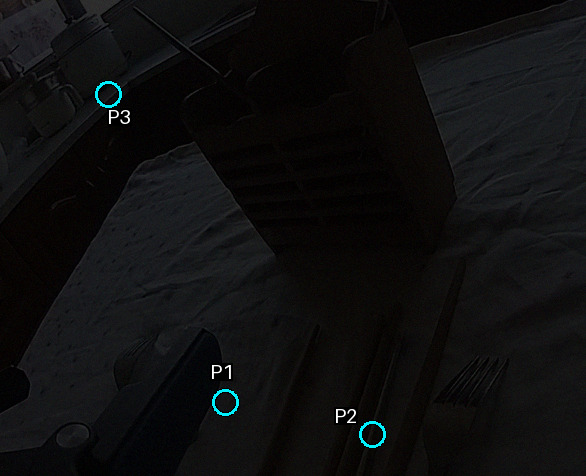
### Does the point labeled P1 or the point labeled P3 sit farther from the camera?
The point labeled P3

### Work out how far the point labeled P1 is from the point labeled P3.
157.2 cm

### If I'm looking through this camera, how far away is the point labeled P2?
22.4 cm

